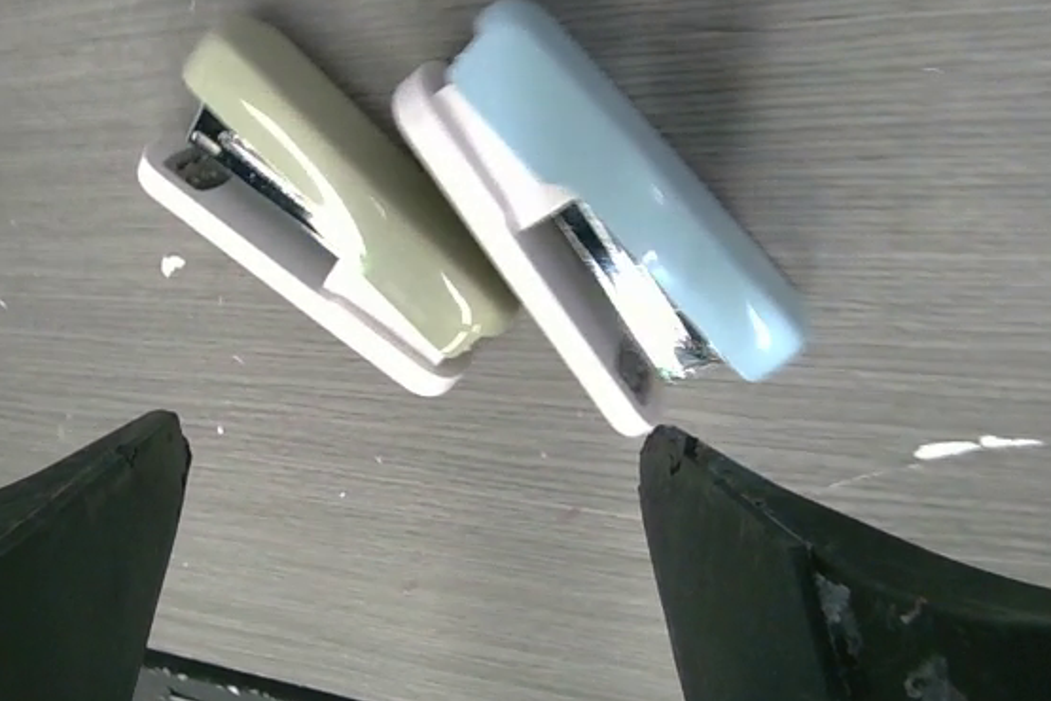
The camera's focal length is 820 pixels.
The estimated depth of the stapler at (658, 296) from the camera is 18.9 cm.
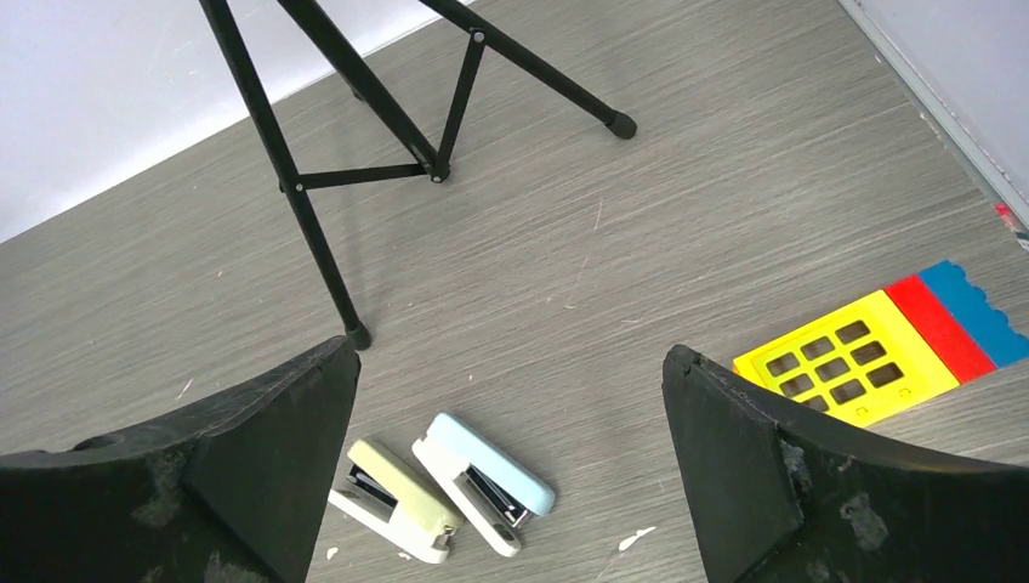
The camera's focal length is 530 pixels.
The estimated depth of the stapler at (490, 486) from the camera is 35.3 cm.
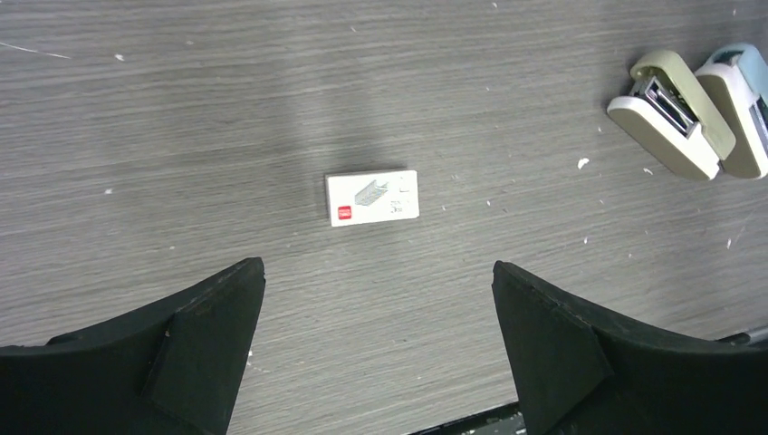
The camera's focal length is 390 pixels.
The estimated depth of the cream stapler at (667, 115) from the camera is 27.8 cm.
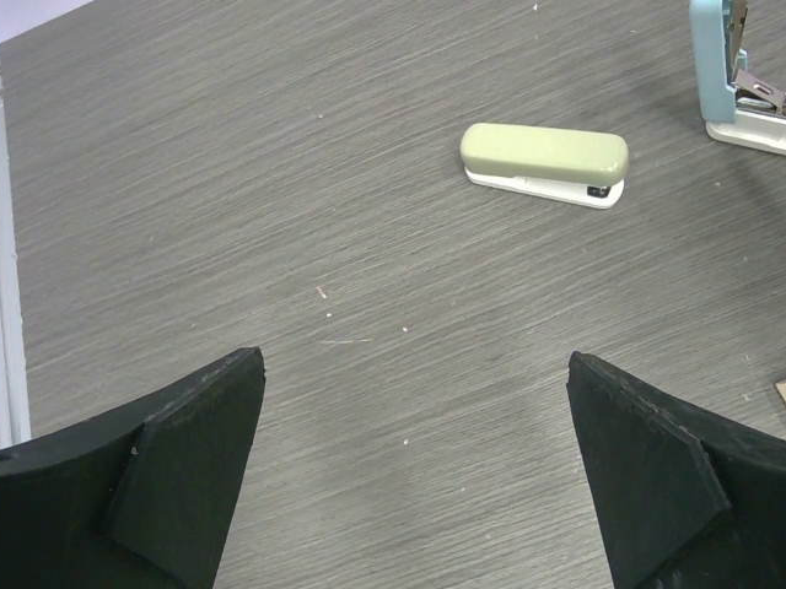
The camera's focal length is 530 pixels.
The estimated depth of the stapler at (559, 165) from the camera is 31.7 cm.
